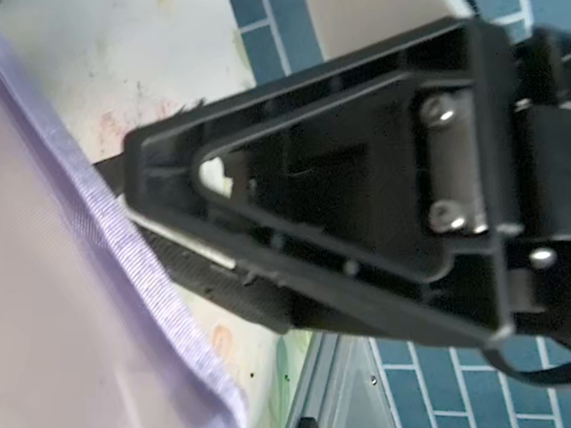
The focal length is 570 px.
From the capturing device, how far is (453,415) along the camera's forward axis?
0.731 m

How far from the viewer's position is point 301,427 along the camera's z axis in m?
0.478

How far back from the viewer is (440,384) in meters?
0.717

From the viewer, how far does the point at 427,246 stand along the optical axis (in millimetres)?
141

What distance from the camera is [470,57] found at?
6.01 inches

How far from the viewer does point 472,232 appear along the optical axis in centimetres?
13.8

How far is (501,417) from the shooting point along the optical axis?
0.718m

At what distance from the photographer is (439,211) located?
0.144 metres

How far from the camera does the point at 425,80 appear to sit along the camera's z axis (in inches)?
5.97
